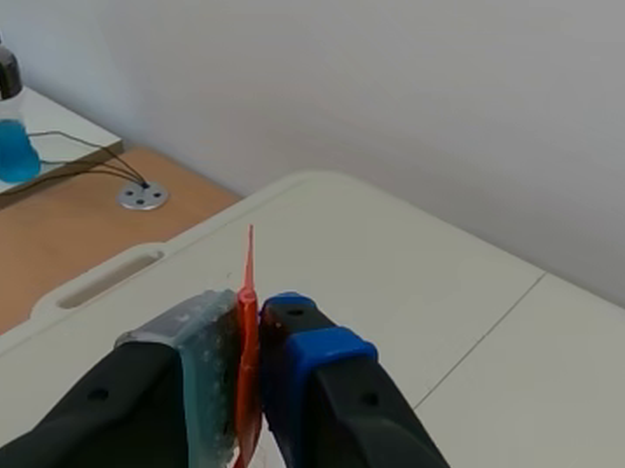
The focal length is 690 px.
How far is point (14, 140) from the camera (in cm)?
103.1
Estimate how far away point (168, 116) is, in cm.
107.9
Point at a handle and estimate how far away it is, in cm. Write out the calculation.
Location: (110, 273)
Endpoints: (32, 317), (163, 244)
Apparent size = √((163 − 32)² + (317 − 244)²) = 150 px
Real size ≈ 13.2 cm
Distance = focal length × real size ÷ apparent size = 690 × 13.2 ÷ 150 = 60.7 cm
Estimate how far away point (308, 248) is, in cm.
62.6
